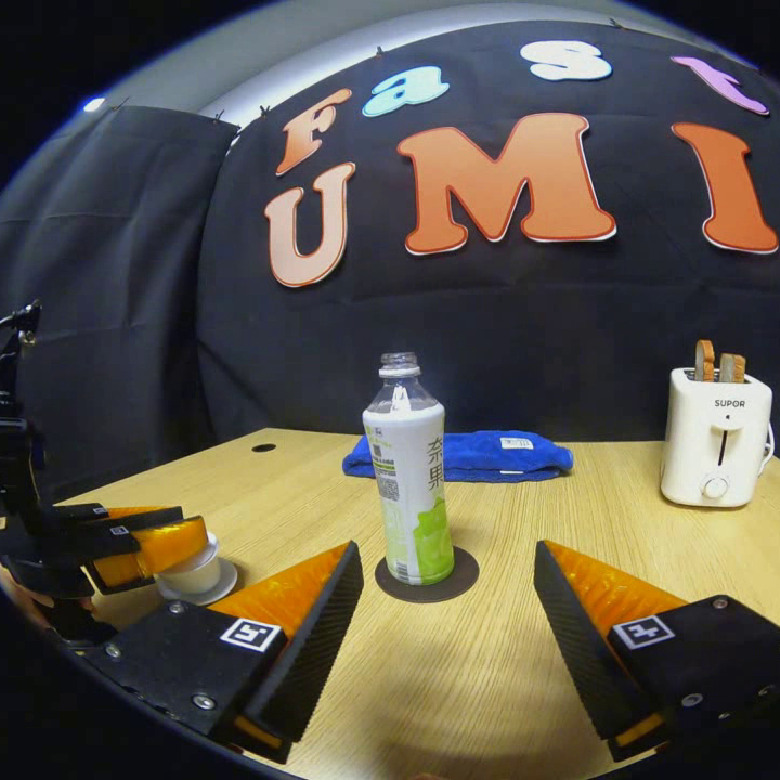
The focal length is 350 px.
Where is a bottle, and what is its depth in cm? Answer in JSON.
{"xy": [404, 415], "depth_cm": 21.4}
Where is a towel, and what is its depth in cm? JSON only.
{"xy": [491, 456], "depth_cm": 48.0}
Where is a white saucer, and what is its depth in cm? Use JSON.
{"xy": [226, 583], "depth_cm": 22.2}
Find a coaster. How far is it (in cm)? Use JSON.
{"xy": [424, 594], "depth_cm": 24.6}
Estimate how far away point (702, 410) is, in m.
0.276
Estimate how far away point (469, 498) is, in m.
0.421
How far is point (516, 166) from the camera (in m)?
0.431
